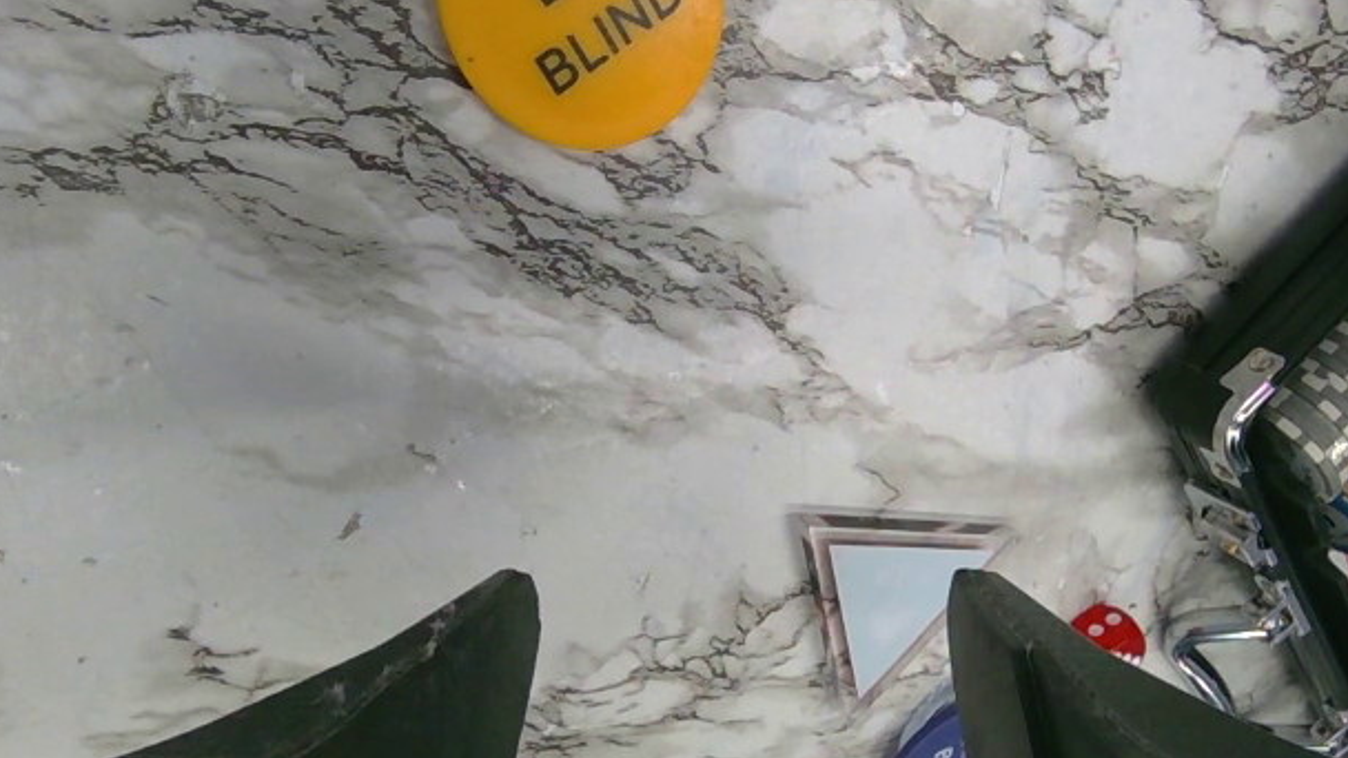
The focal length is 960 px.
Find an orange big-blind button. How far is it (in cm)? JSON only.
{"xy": [579, 5], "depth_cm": 15.8}
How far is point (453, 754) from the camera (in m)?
0.11
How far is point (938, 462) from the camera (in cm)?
24.8
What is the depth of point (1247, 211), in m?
0.26
